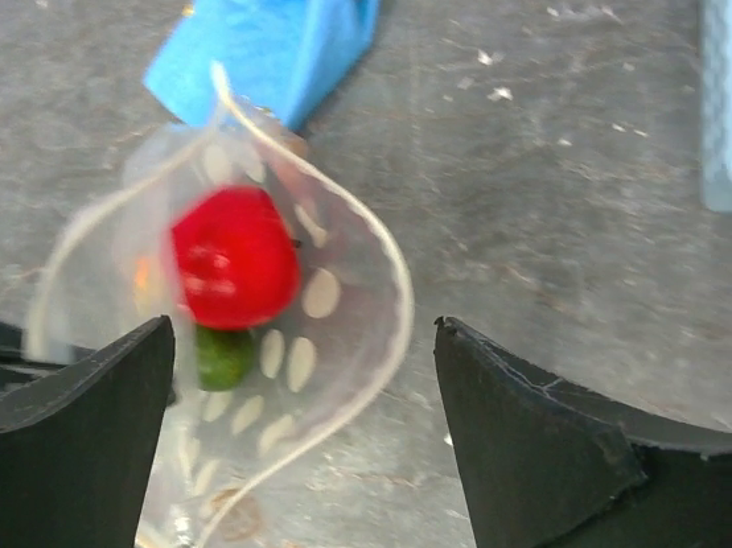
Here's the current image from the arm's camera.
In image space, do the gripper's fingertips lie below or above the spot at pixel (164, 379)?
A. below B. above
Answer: B
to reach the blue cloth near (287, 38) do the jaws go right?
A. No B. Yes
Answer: A
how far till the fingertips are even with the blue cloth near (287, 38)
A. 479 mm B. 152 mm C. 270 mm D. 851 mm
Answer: C
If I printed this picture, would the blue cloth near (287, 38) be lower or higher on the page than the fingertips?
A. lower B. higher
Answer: B
